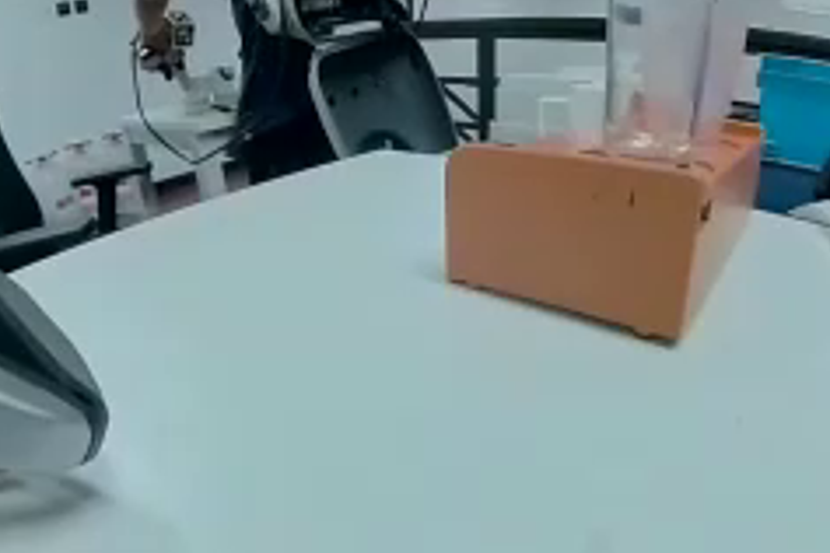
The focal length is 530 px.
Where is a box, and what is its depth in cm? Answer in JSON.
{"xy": [614, 239], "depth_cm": 24.9}
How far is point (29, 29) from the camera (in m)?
2.304
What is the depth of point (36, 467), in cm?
13.9
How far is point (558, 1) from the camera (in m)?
4.921
